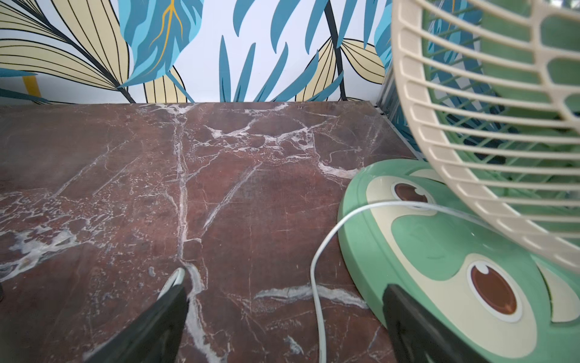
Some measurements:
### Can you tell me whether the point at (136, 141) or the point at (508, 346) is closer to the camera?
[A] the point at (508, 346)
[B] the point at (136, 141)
A

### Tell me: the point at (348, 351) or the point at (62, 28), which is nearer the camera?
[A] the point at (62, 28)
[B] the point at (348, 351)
B

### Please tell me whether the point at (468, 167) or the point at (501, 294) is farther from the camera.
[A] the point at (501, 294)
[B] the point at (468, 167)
A

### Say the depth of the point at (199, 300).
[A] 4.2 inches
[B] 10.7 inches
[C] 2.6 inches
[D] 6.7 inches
D

